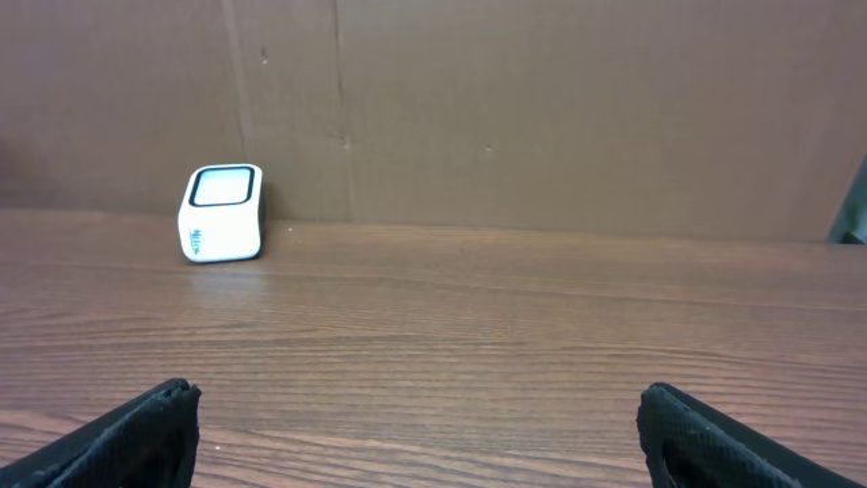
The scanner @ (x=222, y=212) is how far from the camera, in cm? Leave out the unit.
51.5

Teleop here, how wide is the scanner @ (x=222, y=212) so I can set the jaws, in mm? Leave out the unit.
95

